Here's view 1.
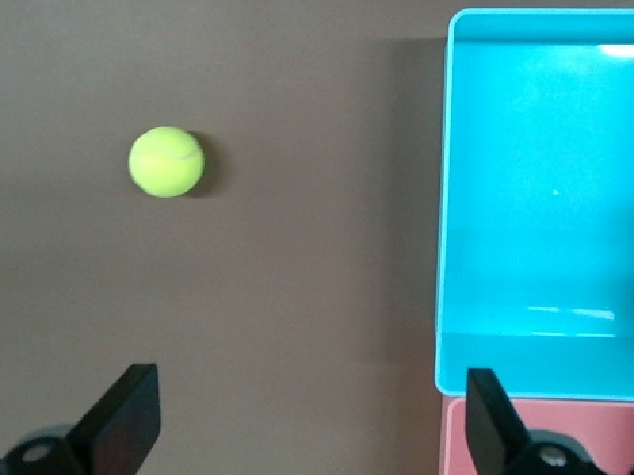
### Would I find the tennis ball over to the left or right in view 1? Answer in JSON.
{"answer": "left"}

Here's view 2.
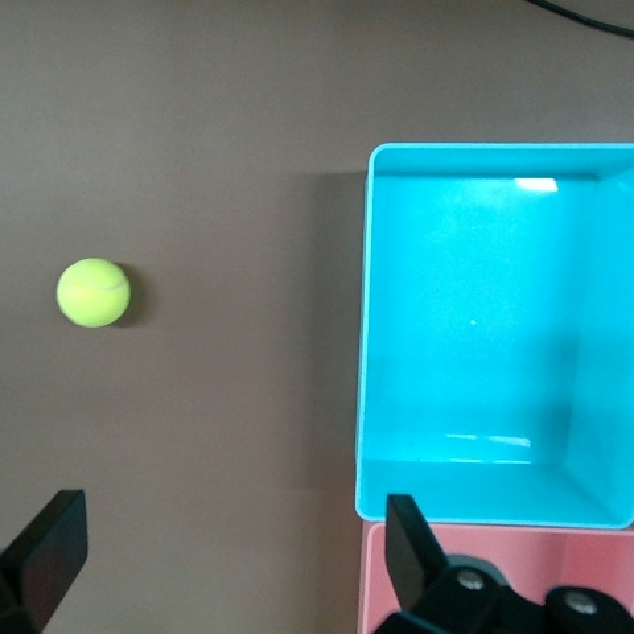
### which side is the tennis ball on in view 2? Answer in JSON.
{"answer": "left"}

